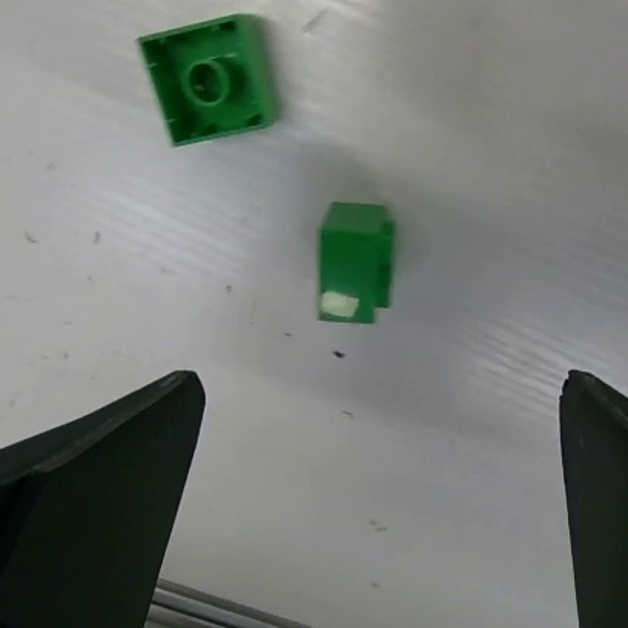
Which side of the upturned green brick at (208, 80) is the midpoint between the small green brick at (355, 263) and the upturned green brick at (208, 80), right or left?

right

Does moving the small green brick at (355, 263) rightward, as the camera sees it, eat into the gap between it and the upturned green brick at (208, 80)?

no

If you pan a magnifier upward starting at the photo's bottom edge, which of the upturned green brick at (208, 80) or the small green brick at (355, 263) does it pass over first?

the small green brick

